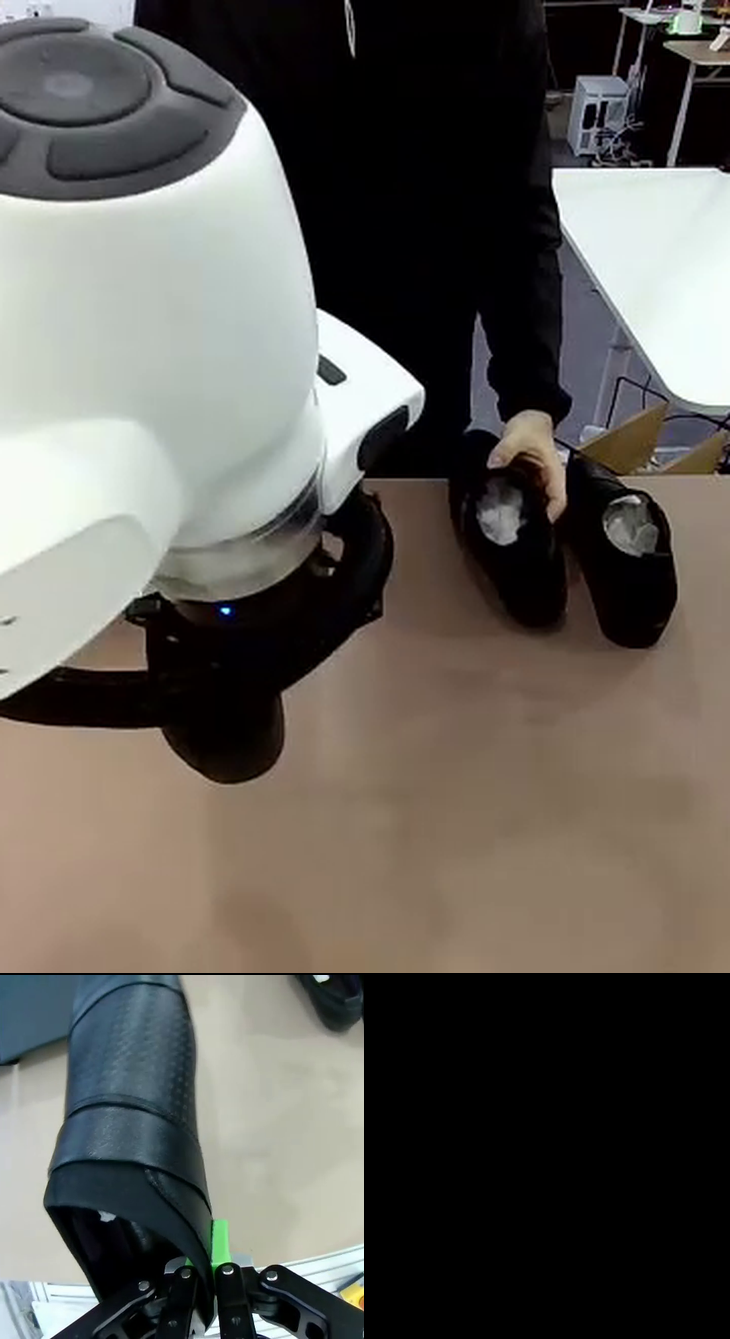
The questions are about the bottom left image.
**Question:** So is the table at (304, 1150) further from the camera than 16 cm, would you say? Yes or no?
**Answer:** yes

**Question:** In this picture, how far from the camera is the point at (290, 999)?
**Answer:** 37.2 cm

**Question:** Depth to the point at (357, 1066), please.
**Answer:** 36.0 cm

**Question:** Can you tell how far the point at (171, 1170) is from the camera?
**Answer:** 9.8 cm

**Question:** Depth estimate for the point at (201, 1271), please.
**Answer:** 10.2 cm

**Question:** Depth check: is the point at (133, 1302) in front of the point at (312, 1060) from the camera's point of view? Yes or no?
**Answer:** yes

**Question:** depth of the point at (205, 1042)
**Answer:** 38.5 cm

